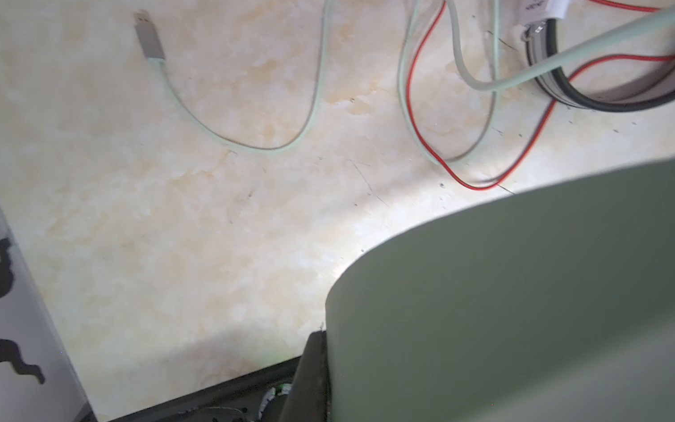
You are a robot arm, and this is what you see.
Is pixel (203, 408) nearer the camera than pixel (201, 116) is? No
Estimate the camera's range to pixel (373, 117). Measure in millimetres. About 305 mm
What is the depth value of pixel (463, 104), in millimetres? About 297 mm
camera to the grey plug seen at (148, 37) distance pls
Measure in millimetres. About 291 mm
